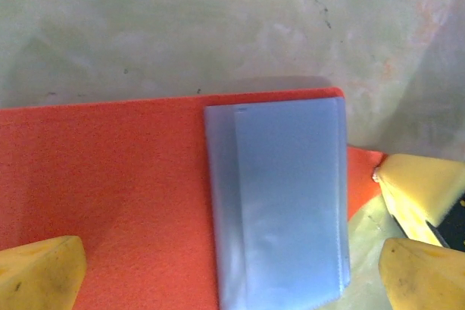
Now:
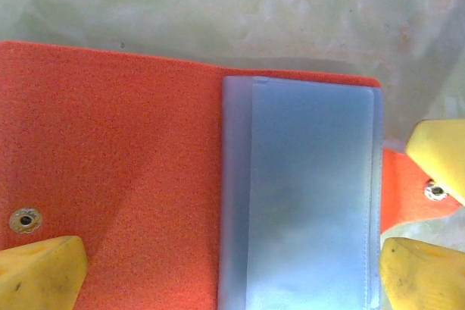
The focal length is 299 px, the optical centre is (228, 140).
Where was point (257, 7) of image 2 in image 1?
[254, 36]
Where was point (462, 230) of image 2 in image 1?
hidden
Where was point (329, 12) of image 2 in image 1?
[321, 42]
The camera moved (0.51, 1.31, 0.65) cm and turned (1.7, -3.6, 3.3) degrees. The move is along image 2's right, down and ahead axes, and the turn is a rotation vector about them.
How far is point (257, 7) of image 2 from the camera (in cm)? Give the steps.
Same point in image 1: (254, 36)
Lens distortion: small
Without the rotation = (254, 36) rotated by (-1.7, 3.6, -3.3) degrees = (267, 43)
Shift in y = 43 - 7 = 36 px
Pixels from centre = 43 - 140 = -97 px
Depth = (focal length × move down - pixels from centre × move ahead) / shift = (299 × 1.31 - (-97) × 0.65) / 36 = (391.69 - (-63.05)) / 36 = 454.74 / 36 = 12.6 cm
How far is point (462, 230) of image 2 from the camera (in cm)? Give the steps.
Same point in image 1: hidden, so can't triangulate
Depth ≈ 18.8 cm
